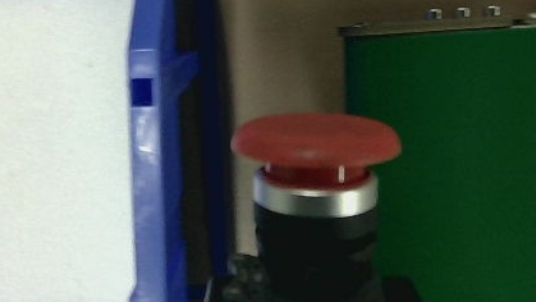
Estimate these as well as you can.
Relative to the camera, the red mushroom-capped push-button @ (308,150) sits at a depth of 15.8 centimeters.
